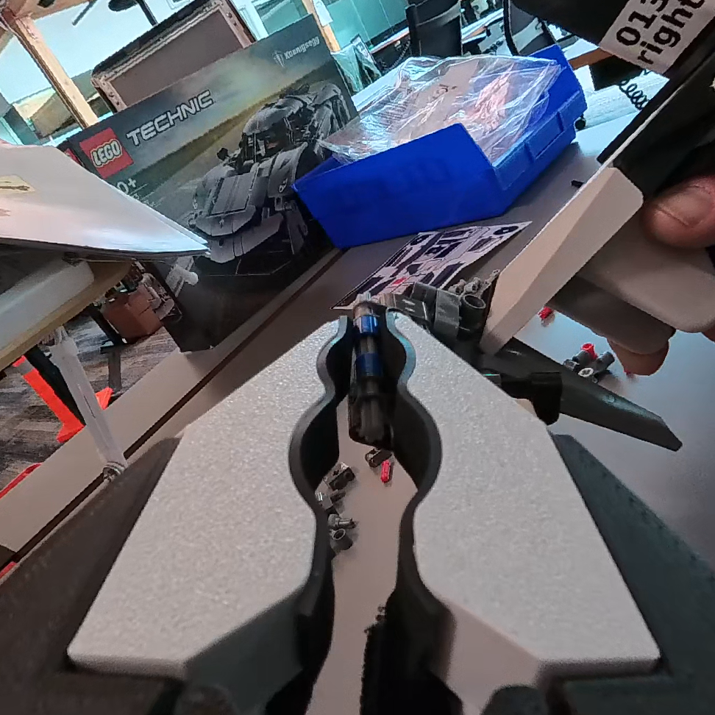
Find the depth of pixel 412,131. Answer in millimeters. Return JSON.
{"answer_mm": 666}
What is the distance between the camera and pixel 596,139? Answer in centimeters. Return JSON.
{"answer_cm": 66.5}
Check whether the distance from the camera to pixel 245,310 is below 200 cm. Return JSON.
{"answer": true}
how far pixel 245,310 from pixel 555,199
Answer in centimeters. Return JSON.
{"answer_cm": 37.9}
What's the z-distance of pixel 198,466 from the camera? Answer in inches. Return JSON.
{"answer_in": 3.5}
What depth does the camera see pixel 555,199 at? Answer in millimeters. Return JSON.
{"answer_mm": 575}
